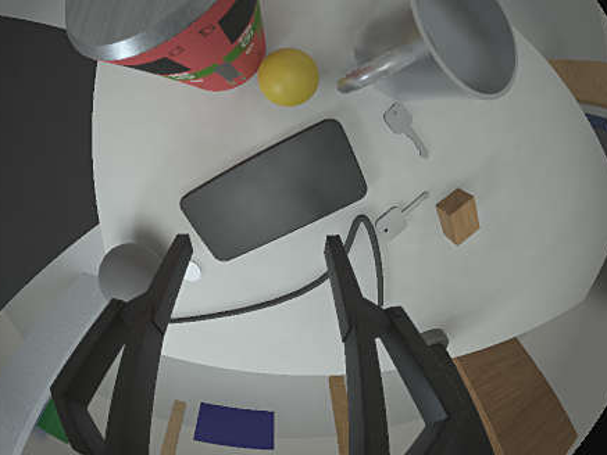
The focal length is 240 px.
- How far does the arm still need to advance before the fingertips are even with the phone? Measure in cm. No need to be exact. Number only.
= 6
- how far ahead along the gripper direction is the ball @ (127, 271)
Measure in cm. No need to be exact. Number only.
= 1
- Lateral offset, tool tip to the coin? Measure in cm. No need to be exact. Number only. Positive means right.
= -7
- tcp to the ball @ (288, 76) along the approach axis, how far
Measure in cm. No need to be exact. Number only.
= 5
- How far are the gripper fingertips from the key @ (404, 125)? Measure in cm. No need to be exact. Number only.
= 15
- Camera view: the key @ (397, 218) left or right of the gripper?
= right
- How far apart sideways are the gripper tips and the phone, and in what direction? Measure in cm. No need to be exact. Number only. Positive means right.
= +1
